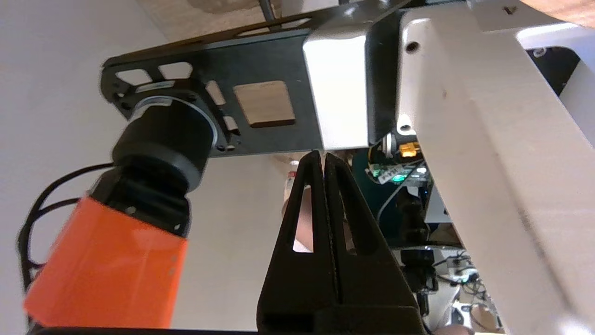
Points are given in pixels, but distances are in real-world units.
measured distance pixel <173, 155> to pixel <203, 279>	844 mm.
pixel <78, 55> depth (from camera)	692 mm.
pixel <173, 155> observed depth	270 mm.
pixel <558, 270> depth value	114 mm.
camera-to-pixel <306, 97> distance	299 mm.
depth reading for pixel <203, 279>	999 mm.
